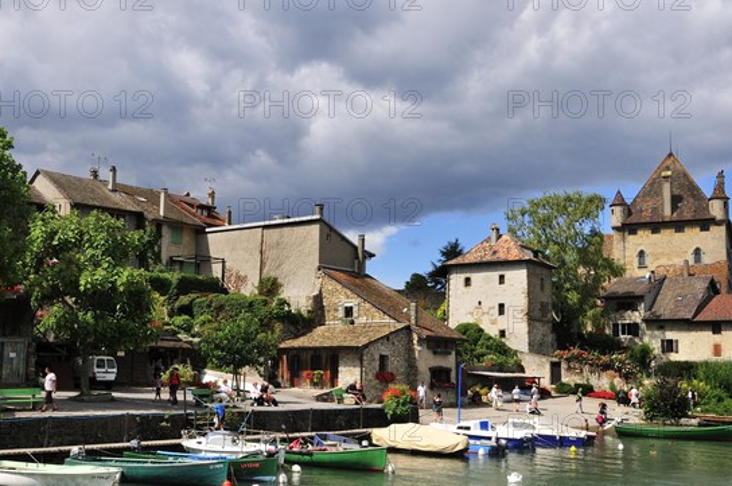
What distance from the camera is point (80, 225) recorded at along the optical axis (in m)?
36.2

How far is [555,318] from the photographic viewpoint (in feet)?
237

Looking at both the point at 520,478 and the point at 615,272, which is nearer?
the point at 520,478

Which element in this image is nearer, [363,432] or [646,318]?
[363,432]

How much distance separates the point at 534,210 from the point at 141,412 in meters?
50.5

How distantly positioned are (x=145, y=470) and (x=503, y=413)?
27998 millimetres

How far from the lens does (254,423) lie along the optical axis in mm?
34574

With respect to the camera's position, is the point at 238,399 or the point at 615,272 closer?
the point at 238,399

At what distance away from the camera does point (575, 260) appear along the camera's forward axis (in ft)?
242

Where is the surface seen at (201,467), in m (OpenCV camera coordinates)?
(-5.19, 7.08, 25.94)

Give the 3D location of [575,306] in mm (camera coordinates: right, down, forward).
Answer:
(18387, 5560, 72255)

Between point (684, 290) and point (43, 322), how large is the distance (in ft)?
187

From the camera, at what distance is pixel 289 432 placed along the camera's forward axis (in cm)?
3594

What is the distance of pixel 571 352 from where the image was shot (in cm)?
6481

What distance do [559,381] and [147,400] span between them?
3587 centimetres

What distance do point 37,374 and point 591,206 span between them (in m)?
50.7

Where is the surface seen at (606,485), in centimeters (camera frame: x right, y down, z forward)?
(853, 860, 2916)

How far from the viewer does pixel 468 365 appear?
2337 inches

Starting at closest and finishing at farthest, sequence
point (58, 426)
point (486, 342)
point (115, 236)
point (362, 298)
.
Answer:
point (58, 426)
point (115, 236)
point (362, 298)
point (486, 342)

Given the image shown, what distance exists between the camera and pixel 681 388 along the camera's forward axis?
52.5 metres

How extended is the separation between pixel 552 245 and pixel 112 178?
126 feet

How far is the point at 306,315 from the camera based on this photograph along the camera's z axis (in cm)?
5546

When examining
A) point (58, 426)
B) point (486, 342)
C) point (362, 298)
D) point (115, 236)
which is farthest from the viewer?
point (486, 342)
